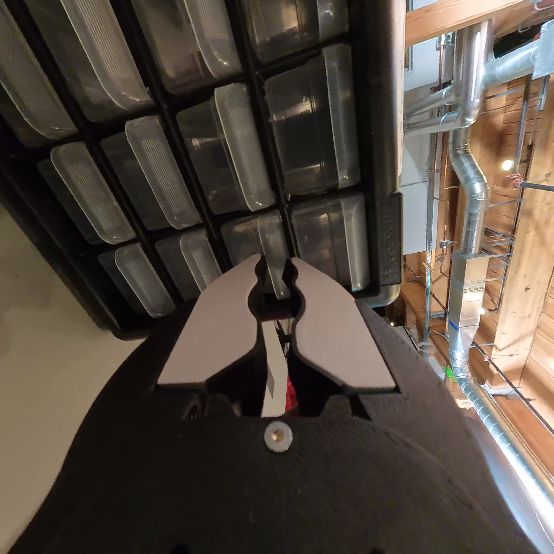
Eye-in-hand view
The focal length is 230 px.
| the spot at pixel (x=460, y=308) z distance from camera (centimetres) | 333.0 |
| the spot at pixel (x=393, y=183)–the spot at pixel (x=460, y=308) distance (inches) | 163.3 |
